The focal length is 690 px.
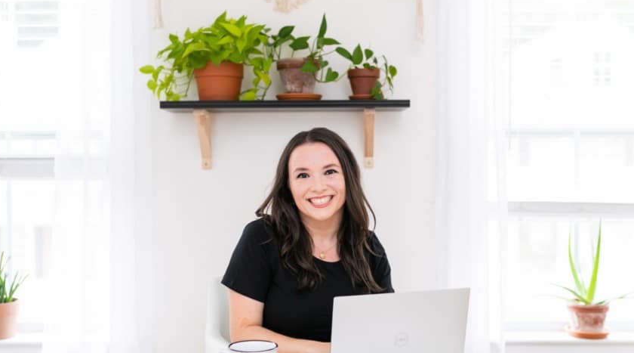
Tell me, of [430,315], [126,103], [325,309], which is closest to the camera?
[430,315]

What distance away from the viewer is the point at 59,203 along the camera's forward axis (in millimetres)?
2504

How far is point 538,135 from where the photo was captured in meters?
2.77

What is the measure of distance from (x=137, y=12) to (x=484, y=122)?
1324mm

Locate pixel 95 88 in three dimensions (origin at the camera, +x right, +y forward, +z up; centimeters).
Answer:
(-81, 251, 32)

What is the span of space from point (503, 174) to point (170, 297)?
4.34 ft

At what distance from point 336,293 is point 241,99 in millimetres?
927

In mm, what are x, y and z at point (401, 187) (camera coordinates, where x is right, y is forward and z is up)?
(320, 2630, -40)

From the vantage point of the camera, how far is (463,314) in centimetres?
146

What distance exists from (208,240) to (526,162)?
4.23ft

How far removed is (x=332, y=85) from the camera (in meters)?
2.61

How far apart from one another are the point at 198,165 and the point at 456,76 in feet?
3.32

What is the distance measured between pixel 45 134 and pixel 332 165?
4.55 ft

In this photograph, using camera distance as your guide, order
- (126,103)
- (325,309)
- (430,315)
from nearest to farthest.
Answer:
(430,315)
(325,309)
(126,103)

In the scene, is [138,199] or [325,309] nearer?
[325,309]

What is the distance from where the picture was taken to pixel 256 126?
262 cm

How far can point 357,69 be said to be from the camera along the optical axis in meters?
2.47

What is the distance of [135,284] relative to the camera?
2.53 metres

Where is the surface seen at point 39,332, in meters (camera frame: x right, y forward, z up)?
(-1.11, 2.75, -0.62)

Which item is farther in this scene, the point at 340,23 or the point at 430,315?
the point at 340,23

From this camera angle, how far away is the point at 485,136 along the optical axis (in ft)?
8.32

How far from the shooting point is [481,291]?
2.54 m

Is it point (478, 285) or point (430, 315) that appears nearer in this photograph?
point (430, 315)
